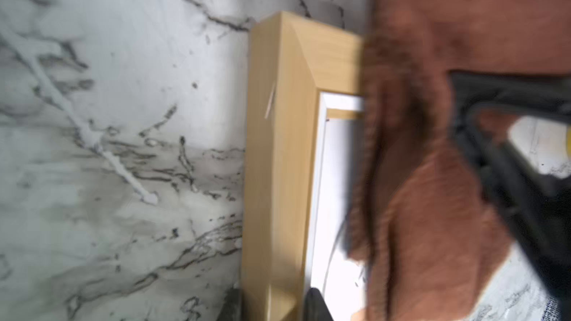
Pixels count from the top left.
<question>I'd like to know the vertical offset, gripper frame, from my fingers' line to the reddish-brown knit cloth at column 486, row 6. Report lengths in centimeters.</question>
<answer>9.4 centimetres up</answer>
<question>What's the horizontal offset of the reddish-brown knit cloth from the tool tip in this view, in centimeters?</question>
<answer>7.2 centimetres right</answer>
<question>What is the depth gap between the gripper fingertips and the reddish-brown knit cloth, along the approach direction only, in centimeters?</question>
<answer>About 3.1 centimetres</answer>
